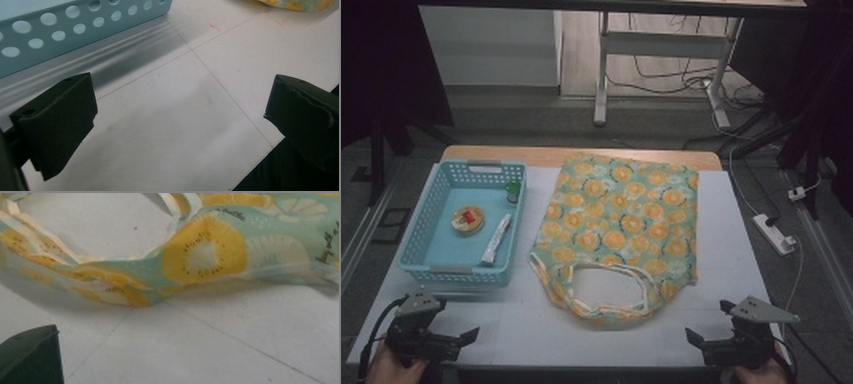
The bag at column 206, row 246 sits 16.4 centimeters from the camera.
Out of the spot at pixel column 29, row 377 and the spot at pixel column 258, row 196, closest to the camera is the spot at pixel column 29, row 377.
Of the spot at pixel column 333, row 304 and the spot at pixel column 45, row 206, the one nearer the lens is the spot at pixel column 333, row 304.
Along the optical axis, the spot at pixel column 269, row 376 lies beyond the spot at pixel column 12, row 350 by 7.2 centimeters.
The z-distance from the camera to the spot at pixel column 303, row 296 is 17.5 centimeters.
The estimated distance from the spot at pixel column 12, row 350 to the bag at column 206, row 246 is 11.2 centimeters.
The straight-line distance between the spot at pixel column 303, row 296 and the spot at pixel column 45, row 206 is 22.6 centimeters.
